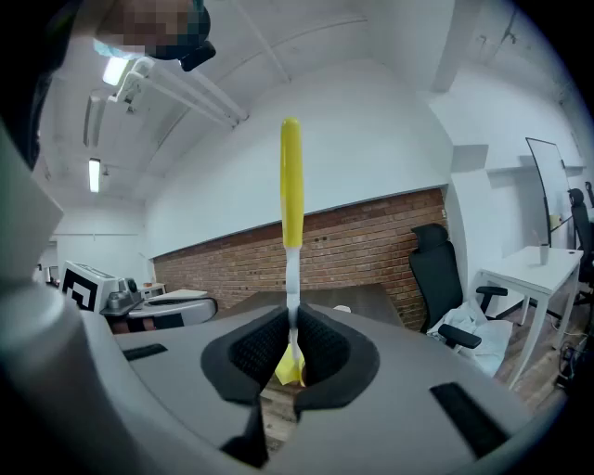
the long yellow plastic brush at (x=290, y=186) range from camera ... 0.09 meters
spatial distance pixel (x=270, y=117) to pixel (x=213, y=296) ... 2.33 meters
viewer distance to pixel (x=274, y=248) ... 1.34 meters
